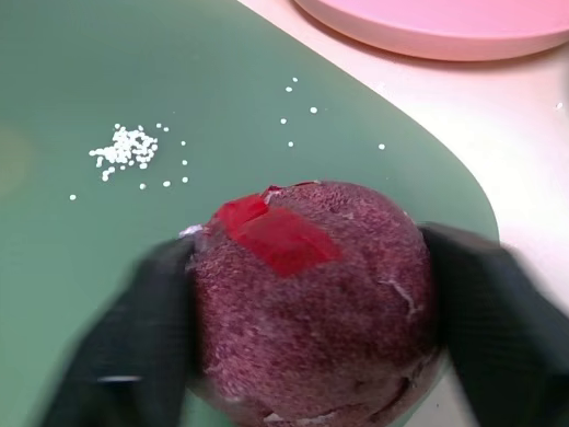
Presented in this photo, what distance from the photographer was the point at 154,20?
0.766 feet

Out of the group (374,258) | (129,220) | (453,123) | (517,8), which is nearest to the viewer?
(374,258)

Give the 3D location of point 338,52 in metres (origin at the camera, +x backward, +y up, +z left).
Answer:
(-0.225, 0.083, -0.028)

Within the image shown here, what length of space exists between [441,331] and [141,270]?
58 mm

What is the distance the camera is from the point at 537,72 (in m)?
0.218

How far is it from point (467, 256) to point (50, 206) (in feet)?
0.461

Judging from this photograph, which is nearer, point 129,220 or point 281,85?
point 129,220

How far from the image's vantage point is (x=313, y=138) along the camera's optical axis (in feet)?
0.590

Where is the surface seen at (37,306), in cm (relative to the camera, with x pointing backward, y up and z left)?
(-12.9, -2.9, 7.6)

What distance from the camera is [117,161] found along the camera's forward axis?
0.553 ft

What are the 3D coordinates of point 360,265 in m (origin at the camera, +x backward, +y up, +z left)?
(-0.076, -0.009, -0.013)

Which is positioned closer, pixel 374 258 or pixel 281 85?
pixel 374 258

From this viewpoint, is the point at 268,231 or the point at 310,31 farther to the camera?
the point at 310,31

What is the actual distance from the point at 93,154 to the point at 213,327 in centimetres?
12.2

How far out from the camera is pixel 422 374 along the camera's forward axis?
0.273 ft

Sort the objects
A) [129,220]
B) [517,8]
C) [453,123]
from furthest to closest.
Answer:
1. [517,8]
2. [453,123]
3. [129,220]

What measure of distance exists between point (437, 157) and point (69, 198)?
143mm

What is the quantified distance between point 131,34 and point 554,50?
0.220 m

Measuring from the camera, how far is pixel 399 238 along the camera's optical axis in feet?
0.274

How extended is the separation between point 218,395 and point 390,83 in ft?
0.573

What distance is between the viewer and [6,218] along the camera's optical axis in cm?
14.9

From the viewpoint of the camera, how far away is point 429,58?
0.224 metres

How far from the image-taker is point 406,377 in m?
0.080
